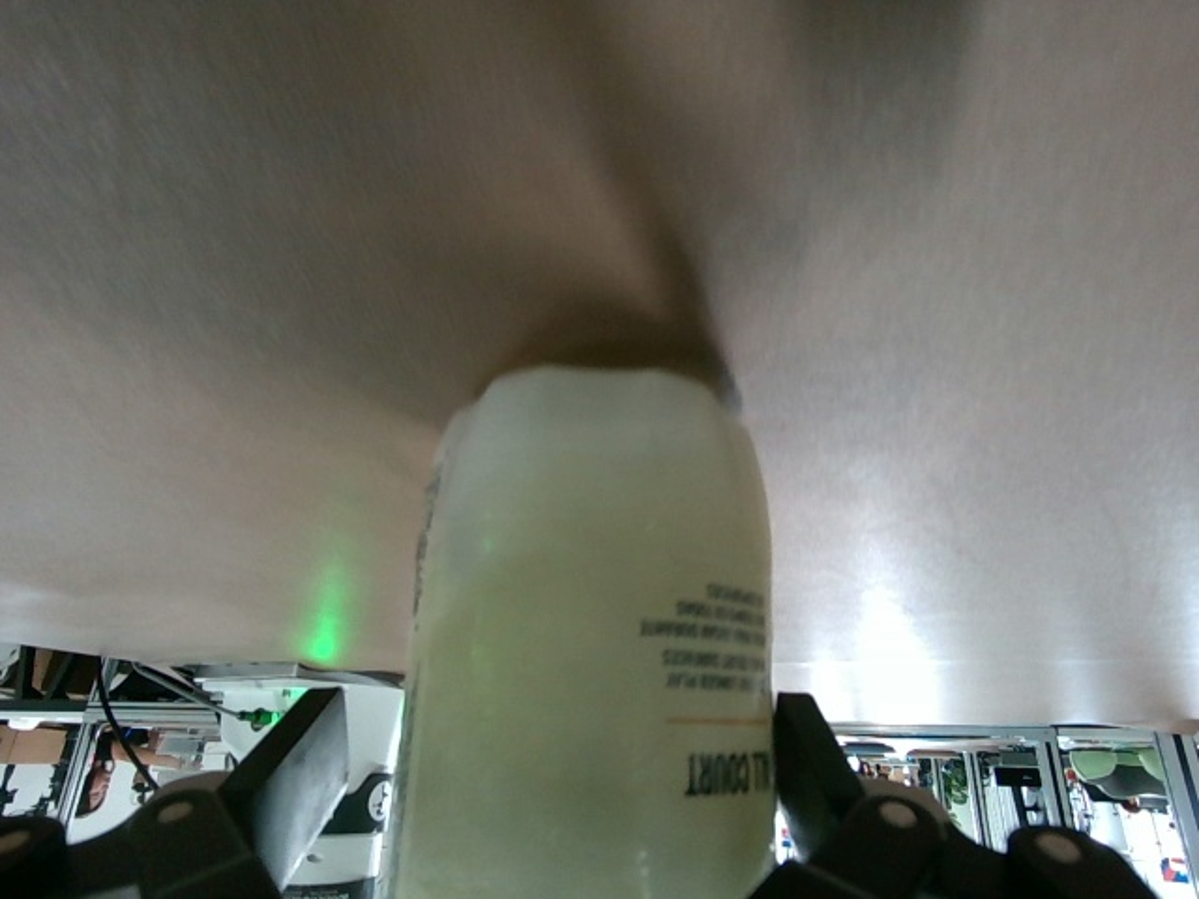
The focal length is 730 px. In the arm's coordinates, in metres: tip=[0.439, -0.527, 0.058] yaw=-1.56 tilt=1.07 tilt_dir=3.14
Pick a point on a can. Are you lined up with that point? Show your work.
Can: at (591, 618)
Spot straight below the gripper: (569, 450)
Error right in the image ≈ 0.009 m
Error up in the image ≈ 0.058 m (measured in the arm's xy plane; from this camera angle, the point appears below the landing spot)
Image right, in the arm's axes = (cos(yaw), sin(yaw)) = (cos(-1.56), sin(-1.56)) = (0.011, -1.000)
Image up, in the arm's axes = (-sin(yaw), cos(yaw)) = (1.000, 0.011)
Move = error right * image right + error up * image up = 0.009 * (0.011, -1.000) + 0.058 * (1.000, 0.011) = (0.058, -0.008) m
New position = tip + move = (0.439, -0.527) + (0.058, -0.008) = (0.497, -0.535) m
Distance to move = sqrt(0.058^2 + (-0.008)^2) = 0.059 m
Lined up (within 0.02 m)? 0.059 >= 0.02, so no
